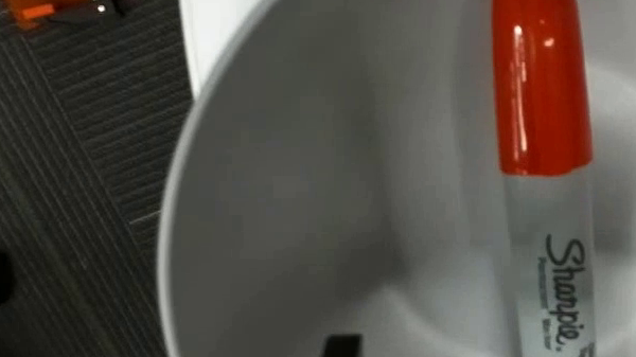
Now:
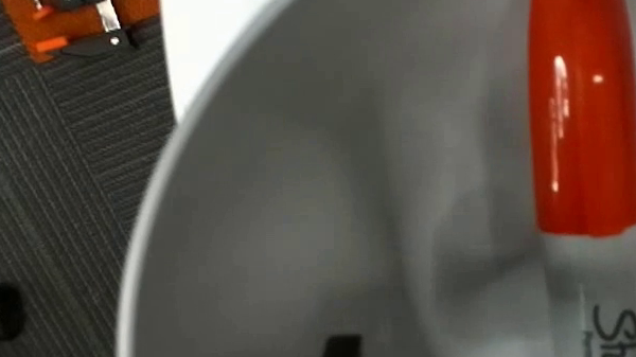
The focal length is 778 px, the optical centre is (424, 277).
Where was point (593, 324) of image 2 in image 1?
[546, 251]
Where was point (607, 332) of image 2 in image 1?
[558, 258]
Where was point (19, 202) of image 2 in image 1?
[7, 168]
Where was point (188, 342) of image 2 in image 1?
[212, 258]
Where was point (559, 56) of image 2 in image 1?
[517, 25]
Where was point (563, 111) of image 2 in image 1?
[520, 71]
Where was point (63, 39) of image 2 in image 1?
[49, 7]
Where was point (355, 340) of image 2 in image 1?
on the gripper
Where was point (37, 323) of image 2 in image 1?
[27, 288]
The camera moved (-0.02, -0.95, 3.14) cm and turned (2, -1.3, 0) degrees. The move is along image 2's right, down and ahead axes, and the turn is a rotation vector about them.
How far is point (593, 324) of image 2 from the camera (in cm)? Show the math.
In image 1: (546, 251)
Lens distortion: small
With the camera's turn undone = (546, 251) rotated by (-2, 1.3, 0) degrees = (564, 278)
Disparity in y = 278 − 324 = -46 px
Pixels from centre = 278 − 277 = 1 px
Depth = (focal length × move down − pixels from centre × move ahead) / disparity = (778 × (-0.95) − 1 × 3.14) / (-46) = (-739.1 − 3.14) / (-46) = -742.24 / (-46) = 16.1 cm
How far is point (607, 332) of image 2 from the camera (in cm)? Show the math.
In image 1: (558, 258)
Lens distortion: small
With the camera's turn undone = (558, 258) rotated by (-2, 1.3, 0) degrees = (576, 285)
Disparity in y = 285 − 332 = -47 px
Pixels from centre = 285 − 277 = 8 px
Depth = (focal length × move down − pixels from centre × move ahead) / disparity = (778 × (-0.95) − 8 × 3.14) / (-47) = (-739.1 − 25.12) / (-47) = -764.22 / (-47) = 16.3 cm
